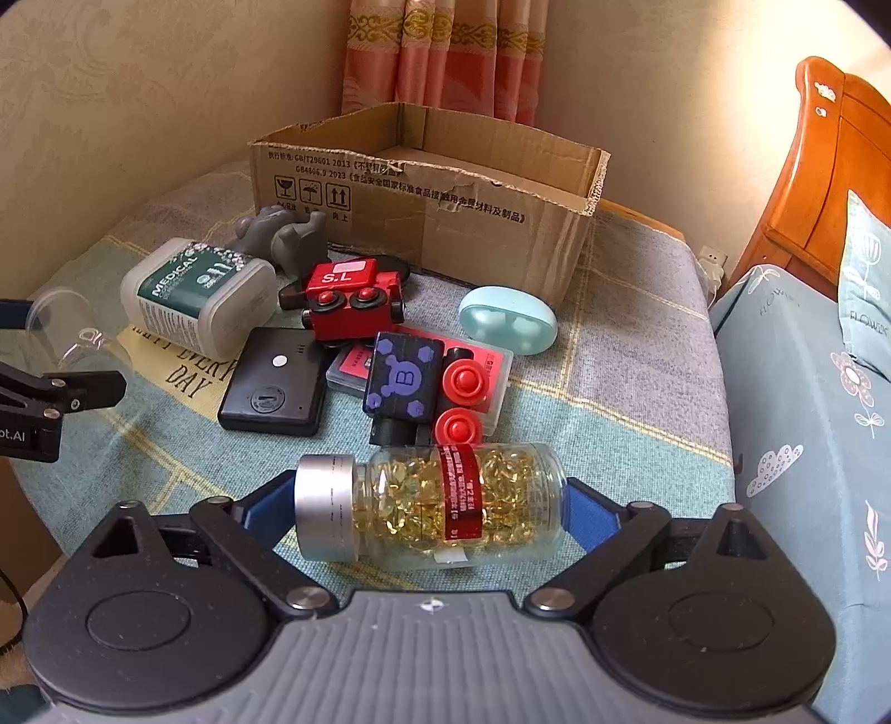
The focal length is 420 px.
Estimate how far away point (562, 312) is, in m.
0.273
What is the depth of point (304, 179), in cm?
26.1
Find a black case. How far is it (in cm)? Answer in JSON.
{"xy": [270, 395], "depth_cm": 19.1}
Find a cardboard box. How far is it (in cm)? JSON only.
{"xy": [478, 199], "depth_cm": 22.7}
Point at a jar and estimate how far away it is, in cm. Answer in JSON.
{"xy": [446, 506], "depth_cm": 11.8}
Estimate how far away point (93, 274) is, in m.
0.261
